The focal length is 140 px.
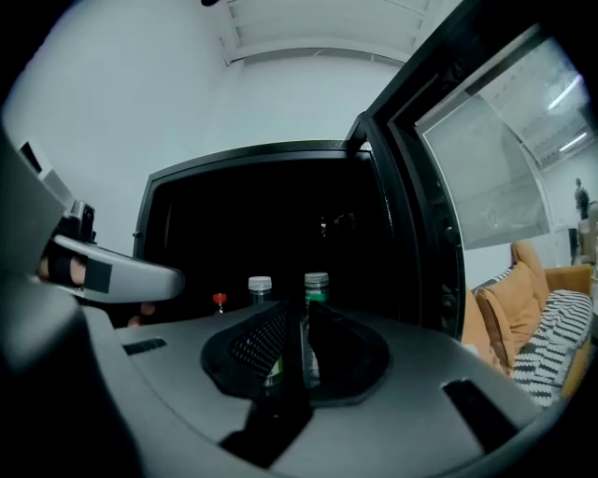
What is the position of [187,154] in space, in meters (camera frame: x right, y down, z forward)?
(-0.445, -0.325, 0.429)

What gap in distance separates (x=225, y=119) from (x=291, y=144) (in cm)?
60.4

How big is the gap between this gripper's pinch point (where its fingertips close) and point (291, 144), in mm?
180

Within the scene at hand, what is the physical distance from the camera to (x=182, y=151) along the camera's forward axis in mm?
428

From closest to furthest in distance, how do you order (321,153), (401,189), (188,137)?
1. (401,189)
2. (321,153)
3. (188,137)

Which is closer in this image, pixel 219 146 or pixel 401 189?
pixel 401 189

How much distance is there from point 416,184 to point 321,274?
0.166 meters

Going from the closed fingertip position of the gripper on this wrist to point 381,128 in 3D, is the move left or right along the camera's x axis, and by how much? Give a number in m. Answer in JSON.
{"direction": "right", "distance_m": 0.087}

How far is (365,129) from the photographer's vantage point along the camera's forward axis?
0.119 meters

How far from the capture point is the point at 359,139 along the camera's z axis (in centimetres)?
15.1

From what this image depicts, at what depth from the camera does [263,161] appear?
16.0cm

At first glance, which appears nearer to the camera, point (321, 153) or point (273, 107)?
point (321, 153)

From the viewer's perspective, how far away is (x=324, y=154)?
0.516ft

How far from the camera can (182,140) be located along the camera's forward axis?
0.436m

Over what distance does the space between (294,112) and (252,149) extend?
514mm

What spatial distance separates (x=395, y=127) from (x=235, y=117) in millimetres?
679

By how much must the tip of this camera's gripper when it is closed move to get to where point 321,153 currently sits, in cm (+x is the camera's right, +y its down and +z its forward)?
(3.5, -15.4, 5.1)

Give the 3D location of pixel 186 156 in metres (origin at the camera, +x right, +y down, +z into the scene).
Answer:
(-0.446, -0.316, 0.427)

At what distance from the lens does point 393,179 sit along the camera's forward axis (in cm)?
10.3

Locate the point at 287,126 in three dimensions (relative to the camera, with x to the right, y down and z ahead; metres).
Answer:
(-0.044, -0.419, 0.460)

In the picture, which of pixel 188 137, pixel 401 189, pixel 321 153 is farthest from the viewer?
pixel 188 137

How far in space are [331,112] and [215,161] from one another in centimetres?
57.6

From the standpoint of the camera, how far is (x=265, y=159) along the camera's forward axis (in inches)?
6.30

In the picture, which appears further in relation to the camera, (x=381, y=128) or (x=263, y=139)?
(x=263, y=139)

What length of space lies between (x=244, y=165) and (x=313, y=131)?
43.5cm

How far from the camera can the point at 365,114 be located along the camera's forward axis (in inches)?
4.41
